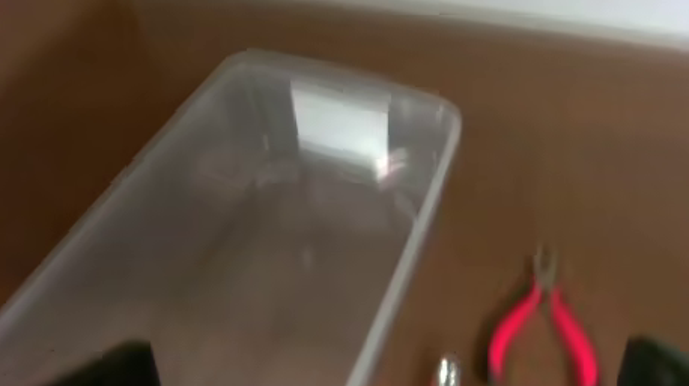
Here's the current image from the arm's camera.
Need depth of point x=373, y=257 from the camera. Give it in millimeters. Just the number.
382
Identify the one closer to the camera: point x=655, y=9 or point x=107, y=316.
point x=107, y=316
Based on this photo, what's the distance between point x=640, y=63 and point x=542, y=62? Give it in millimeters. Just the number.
103
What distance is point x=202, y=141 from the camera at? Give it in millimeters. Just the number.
388
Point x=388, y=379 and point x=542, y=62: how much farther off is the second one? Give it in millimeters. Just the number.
180
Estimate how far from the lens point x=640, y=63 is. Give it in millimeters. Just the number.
487
